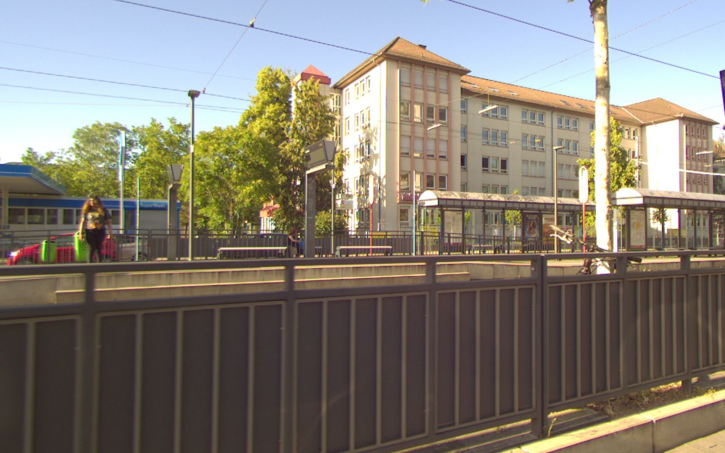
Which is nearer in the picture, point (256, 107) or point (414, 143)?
point (414, 143)

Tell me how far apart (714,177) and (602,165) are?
8793 cm

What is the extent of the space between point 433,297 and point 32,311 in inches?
284

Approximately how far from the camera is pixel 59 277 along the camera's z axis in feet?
33.0

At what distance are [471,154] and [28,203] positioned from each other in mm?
43930

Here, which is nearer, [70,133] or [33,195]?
[33,195]

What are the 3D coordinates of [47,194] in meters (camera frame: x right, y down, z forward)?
(-27.93, -2.76, 45.55)

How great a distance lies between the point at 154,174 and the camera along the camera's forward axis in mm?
74624

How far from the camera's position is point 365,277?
12.6 m

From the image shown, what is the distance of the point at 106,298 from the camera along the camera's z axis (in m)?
10.1

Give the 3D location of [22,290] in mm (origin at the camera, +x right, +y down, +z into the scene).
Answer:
(-6434, 1164, 9785)

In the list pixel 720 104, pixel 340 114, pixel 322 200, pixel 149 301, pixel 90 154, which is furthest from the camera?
pixel 90 154

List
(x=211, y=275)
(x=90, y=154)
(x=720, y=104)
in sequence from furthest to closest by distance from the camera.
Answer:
(x=90, y=154) → (x=211, y=275) → (x=720, y=104)

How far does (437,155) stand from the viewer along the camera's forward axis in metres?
47.1

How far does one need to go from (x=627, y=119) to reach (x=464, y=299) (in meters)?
71.6

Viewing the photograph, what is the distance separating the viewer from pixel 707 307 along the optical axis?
332 cm

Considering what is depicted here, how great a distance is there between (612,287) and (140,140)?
8748 cm

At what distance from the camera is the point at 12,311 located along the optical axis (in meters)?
8.83

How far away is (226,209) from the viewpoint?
134 ft

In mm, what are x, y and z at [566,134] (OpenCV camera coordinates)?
(27580, -11980, 62426)

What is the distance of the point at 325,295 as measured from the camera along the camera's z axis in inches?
412

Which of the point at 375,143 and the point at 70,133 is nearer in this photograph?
the point at 375,143

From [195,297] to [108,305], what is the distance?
159 cm
